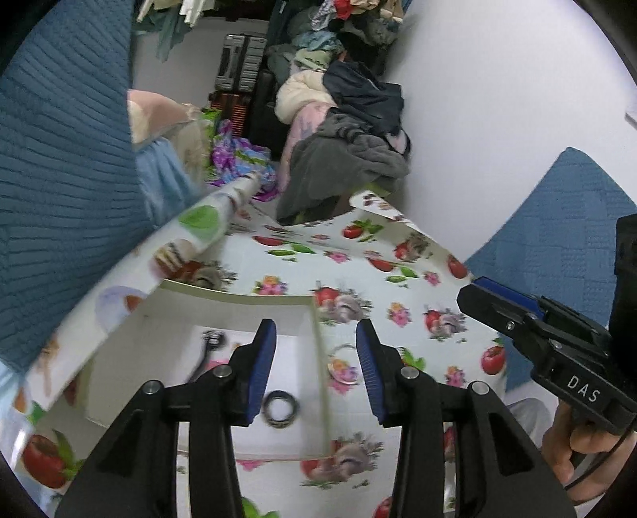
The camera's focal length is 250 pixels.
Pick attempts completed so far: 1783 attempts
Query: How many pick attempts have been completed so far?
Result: 1783 attempts
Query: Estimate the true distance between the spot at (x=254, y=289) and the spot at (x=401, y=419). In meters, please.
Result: 0.344
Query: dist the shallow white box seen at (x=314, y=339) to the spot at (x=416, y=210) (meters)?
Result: 0.803
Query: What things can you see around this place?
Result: There are a patterned tablecloth, a white box, a black ring, a pile of clothes, suitcases, blue fabric, gripper jaws and part of someone's hand.
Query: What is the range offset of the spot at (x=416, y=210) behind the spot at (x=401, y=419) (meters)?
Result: 0.830
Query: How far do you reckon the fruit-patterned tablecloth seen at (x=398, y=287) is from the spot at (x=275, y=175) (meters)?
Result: 1.022
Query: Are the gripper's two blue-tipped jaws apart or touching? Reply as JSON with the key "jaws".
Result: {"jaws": "apart"}
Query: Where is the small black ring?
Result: The small black ring is inside the shallow white box.
